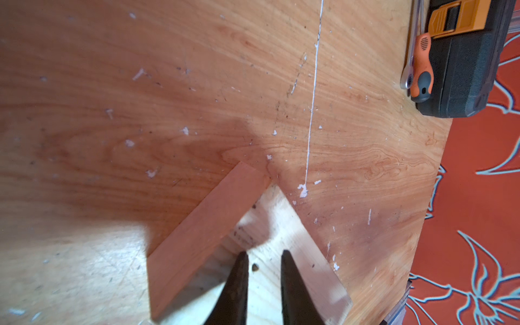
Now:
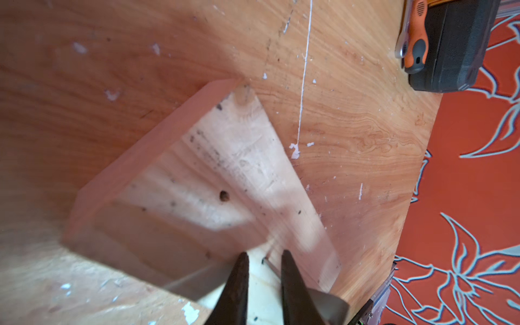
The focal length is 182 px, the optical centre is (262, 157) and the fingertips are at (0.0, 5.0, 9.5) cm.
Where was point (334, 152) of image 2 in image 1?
[341, 184]
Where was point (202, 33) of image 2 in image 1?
[221, 110]
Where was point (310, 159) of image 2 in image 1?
[317, 195]
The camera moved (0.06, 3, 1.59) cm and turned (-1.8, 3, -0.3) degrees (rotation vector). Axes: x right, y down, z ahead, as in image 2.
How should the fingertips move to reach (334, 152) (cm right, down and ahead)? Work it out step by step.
Match in image 1: (341, 184)
Lens distortion: small
With the camera's turn undone = (341, 184) rotated by (1.8, -3, 0.3) degrees = (329, 178)
Shift in y = 178 - 152 = 26 px
Pixels from centre = 178 - 157 = 21 px
Depth = (focal length × move down - pixels from centre × move ahead) / shift = (182 × 3 - 21 × 1.59) / 26 = (546 - 33.39) / 26 = 512.61 / 26 = 19.7 cm
Right of the camera = (x - centre x) × depth / focal length = (334 - 262) × 19.7 / 182 = 7.8 cm
Down from the camera = (y - centre y) × depth / focal length = (152 - 157) × 19.7 / 182 = -0.5 cm
Offset = (right, down, depth) - fingertips = (7.8, -0.5, 19.7) - (0.0, 5.0, 9.5) = (7.8, -5.5, 10.2) cm
Between the fingers? no
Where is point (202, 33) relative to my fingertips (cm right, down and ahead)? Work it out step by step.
Match in image 1: (221, 110)
Lens distortion: small
With the camera's turn undone = (221, 110) rotated by (1.8, -3, 0.3) degrees = (211, 103)
Shift in y = 103 - 33 = 70 px
Pixels from centre = 103 - 157 = -54 px
Depth = (focal length × move down - pixels from centre × move ahead) / shift = (182 × 3 - (-54) × 1.59) / 70 = (546 - (-85.86)) / 70 = 631.86 / 70 = 9.0 cm
Right of the camera ≈ -3.0 cm
Down from the camera ≈ -5.7 cm
Offset = (right, down, depth) - fingertips = (-3.0, -5.7, 9.0) - (0.0, 5.0, 9.5) = (-3.0, -10.7, -0.5) cm
Between the fingers? no
